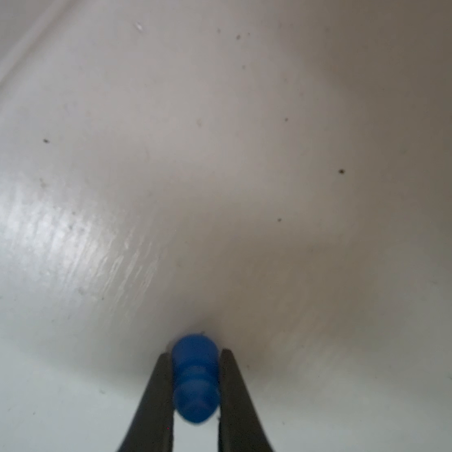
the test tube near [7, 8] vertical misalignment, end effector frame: 10.0 centimeters up
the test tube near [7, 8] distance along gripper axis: 2.0 centimeters
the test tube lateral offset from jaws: 4.6 centimeters to the left
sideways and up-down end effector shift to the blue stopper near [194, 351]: 0.1 centimeters to the right; 0.8 centimeters up
